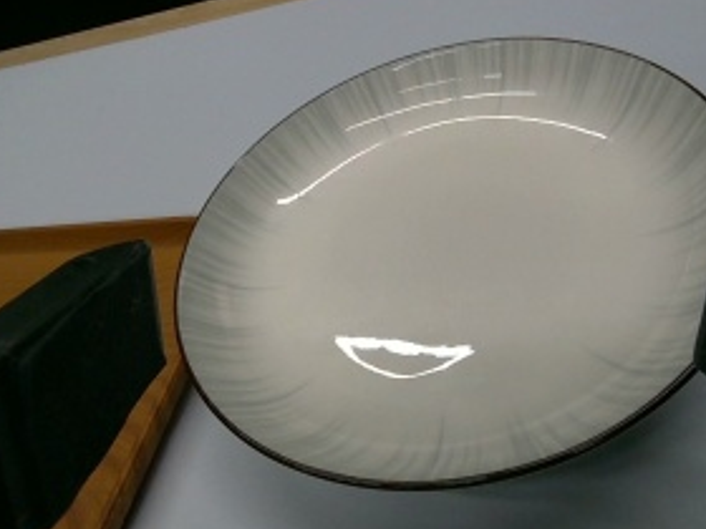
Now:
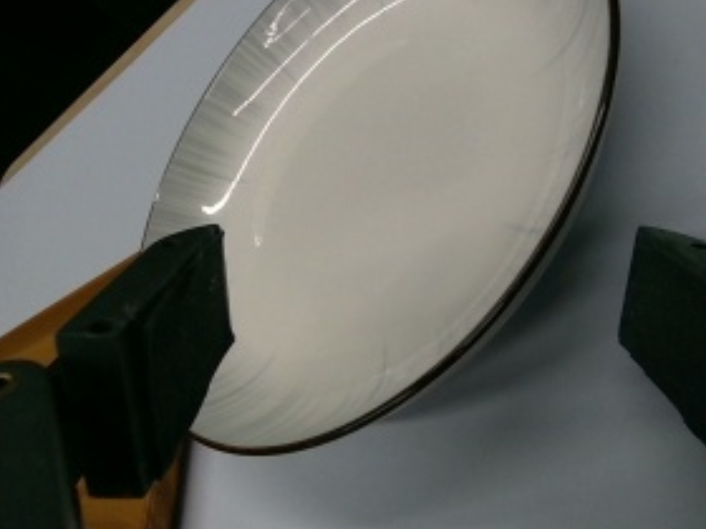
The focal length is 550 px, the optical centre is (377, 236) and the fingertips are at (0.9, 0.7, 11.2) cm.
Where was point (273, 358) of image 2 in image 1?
[308, 380]
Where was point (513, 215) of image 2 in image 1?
[608, 350]
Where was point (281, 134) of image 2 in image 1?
[361, 172]
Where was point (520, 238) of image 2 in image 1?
[617, 374]
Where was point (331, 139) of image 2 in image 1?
[410, 200]
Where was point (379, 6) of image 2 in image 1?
[495, 111]
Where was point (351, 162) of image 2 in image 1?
[426, 229]
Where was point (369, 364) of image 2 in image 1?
[423, 428]
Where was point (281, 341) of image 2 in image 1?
[321, 368]
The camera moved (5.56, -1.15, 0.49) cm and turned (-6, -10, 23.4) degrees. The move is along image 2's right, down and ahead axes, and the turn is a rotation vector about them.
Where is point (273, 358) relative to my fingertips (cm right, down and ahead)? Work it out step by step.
In image 1: (308, 380)
Lens distortion: small
Without the rotation = (308, 380) rotated by (6, 10, -23.4) degrees = (452, 317)
Parallax in x = 452 - 273 = 179 px
Pixels from centre = 452 - 377 = 75 px
Depth = (focal length * move right - pixels from centre * move ahead) / parallax = (550 * 5.56 - 75 * 0.49) / 179 = (3058 - 36.75) / 179 = 3021.25 / 179 = 16.9 cm
Right of the camera = (x - centre x) * depth / focal length = (273 - 377) * 16.9 / 550 = -3.2 cm
Down from the camera = (y - centre y) * depth / focal length = (358 - 236) * 16.9 / 550 = 3.7 cm
From the fingertips = (right, down, depth) - fingertips = (-3.2, 3.7, 16.9) - (0.9, 0.7, 11.2) = (-4.1, 3.0, 5.7) cm
Between the fingers? no
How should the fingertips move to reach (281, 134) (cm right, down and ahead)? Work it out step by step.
In image 1: (361, 172)
Lens distortion: small
Without the rotation = (361, 172) rotated by (6, 10, -23.4) degrees = (419, 106)
Parallax in x = 419 - 281 = 138 px
Pixels from centre = 419 - 377 = 42 px
Depth = (focal length * move right - pixels from centre * move ahead) / parallax = (550 * 5.56 - 42 * 0.49) / 138 = (3058 - 20.58) / 138 = 3037.42 / 138 = 22.0 cm
Right of the camera = (x - centre x) * depth / focal length = (281 - 377) * 22.0 / 550 = -3.8 cm
Down from the camera = (y - centre y) * depth / focal length = (134 - 236) * 22.0 / 550 = -4.1 cm
From the fingertips = (right, down, depth) - fingertips = (-3.8, -4.1, 22.0) - (0.9, 0.7, 11.2) = (-4.7, -4.8, 10.8) cm
Between the fingers? no
